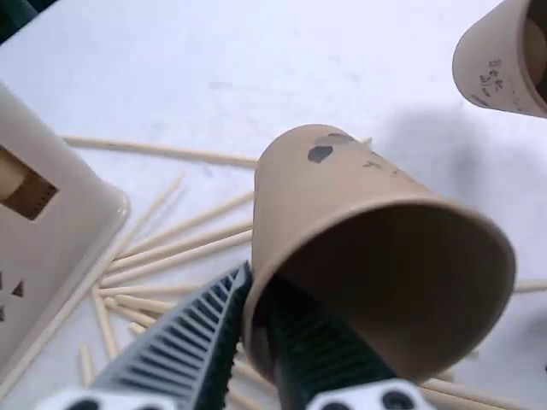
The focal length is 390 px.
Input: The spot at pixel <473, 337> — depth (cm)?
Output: The depth is 12.5 cm.
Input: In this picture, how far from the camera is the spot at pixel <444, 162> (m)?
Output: About 0.237 m from the camera.
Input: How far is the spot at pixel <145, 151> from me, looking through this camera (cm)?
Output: Roughly 28.8 cm from the viewpoint.
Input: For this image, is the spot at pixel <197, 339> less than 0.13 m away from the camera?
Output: Yes.
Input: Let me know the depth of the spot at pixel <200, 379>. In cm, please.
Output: That's 8.4 cm.
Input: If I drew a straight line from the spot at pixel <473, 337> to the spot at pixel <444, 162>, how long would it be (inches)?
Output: I'd say 5.4 in.
